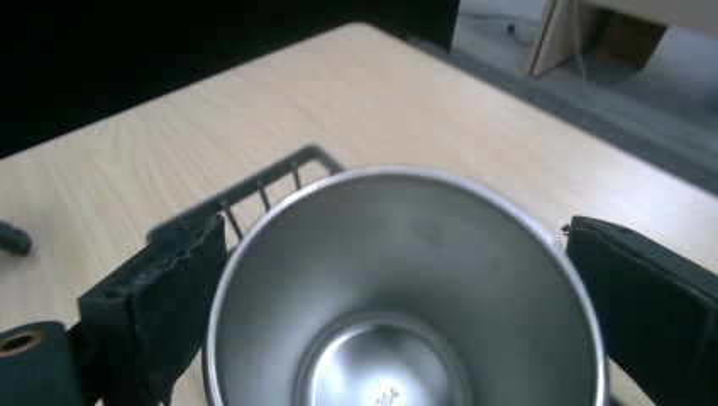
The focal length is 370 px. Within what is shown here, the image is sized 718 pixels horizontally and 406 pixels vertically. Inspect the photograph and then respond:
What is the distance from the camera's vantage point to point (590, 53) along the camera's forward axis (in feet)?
5.447

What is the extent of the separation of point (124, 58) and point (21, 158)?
1.051ft

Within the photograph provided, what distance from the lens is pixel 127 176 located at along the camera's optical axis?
1.091ft

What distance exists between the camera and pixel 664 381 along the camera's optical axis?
65 millimetres

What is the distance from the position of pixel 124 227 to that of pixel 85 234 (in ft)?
0.099

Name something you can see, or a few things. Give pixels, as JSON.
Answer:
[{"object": "steel cup", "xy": [407, 286]}]

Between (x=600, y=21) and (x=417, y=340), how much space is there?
190.6 centimetres

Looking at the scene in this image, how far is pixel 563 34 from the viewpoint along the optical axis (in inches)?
57.33

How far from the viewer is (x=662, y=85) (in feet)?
4.891

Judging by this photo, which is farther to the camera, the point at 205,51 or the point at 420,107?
the point at 205,51

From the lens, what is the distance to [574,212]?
28.7cm

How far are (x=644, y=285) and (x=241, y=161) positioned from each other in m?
0.321

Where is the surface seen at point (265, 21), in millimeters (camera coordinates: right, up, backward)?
(-180, 352, -708)

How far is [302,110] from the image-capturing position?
388 millimetres

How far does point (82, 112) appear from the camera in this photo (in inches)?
24.22

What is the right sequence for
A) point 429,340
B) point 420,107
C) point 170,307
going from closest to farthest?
1. point 170,307
2. point 429,340
3. point 420,107

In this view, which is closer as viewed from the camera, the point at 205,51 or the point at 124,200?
the point at 124,200

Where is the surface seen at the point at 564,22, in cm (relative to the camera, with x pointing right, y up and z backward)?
(79.2, 69.2, -140.3)
